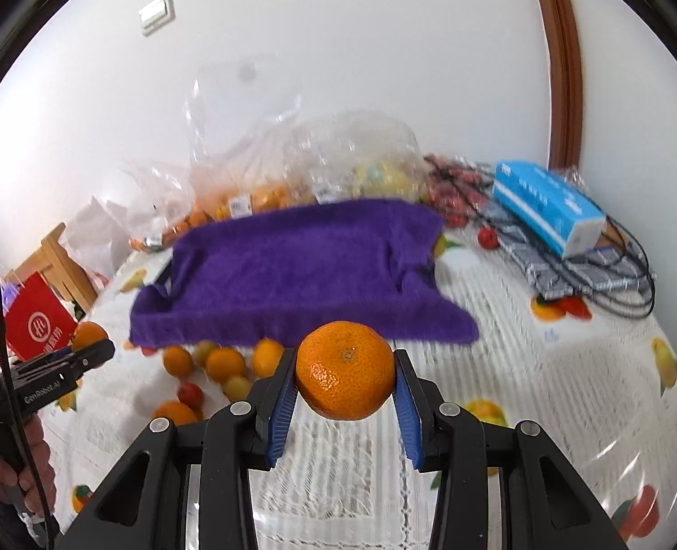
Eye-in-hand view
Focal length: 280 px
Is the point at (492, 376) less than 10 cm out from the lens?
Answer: No.
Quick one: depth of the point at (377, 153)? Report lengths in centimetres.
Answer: 33.0 cm.
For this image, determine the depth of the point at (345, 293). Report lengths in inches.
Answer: 11.1 in.
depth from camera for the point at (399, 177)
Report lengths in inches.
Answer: 13.6 in.
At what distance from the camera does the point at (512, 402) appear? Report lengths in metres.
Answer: 0.162 m.
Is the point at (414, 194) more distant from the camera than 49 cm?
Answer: No.
